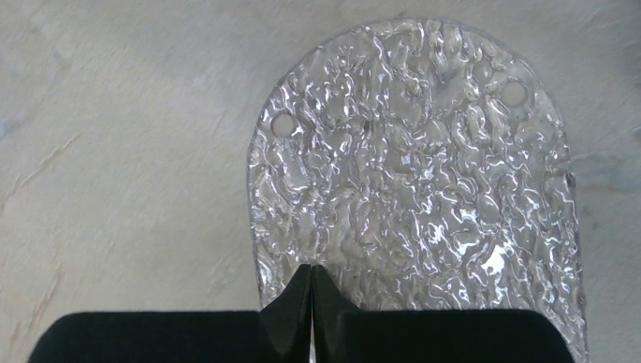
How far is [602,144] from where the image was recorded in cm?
14.2

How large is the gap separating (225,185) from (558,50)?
132 millimetres

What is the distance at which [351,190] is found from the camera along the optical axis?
0.500 ft

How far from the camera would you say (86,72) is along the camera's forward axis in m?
0.17

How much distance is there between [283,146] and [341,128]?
23mm

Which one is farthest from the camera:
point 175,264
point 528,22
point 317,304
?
point 175,264

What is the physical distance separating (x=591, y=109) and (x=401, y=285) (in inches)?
3.64

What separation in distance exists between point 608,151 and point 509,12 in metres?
0.06

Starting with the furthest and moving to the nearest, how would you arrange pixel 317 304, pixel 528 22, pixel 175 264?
1. pixel 175 264
2. pixel 528 22
3. pixel 317 304

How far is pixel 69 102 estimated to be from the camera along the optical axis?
16.6 cm

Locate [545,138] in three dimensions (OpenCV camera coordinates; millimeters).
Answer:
(79, -15, 143)

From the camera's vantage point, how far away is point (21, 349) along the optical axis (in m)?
0.18

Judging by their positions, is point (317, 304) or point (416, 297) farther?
point (416, 297)

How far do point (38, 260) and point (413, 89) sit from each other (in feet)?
0.56

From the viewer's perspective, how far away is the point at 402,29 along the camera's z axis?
0.480ft

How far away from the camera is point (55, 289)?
0.567 feet

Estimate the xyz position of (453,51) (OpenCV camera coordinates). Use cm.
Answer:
(4.8, -4.7, 14.4)

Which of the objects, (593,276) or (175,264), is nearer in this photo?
(593,276)

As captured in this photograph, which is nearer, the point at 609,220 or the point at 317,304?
the point at 317,304

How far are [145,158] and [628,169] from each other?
180mm

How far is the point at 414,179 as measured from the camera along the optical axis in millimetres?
149

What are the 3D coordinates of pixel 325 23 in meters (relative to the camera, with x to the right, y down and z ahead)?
(0.002, -0.059, 0.151)

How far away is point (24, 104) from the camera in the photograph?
0.555 feet
